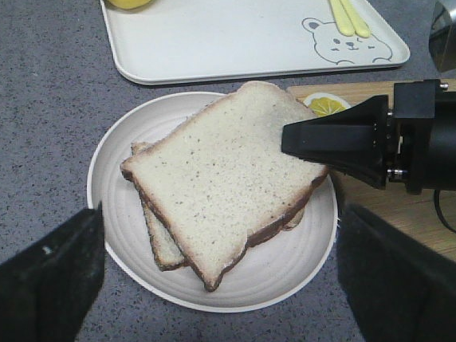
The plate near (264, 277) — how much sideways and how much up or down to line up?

right by 1.4 inches, down by 4.9 inches

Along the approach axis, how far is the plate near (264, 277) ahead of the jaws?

about 5.6 inches

